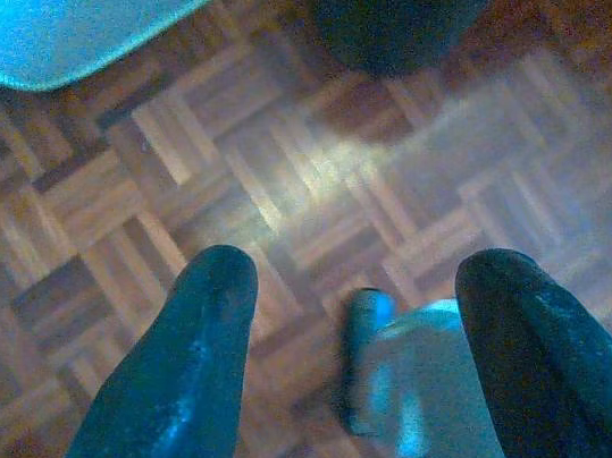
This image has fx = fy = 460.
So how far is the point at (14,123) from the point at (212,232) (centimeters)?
About 32.2 cm, straight-line.
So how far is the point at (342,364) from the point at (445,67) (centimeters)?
About 44.5 cm, straight-line.
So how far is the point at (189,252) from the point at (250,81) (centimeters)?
About 25.7 cm, straight-line.
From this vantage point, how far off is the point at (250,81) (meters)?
About 0.659 m from the camera.
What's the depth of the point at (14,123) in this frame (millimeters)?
It's about 665 mm away.
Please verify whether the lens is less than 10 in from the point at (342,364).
no
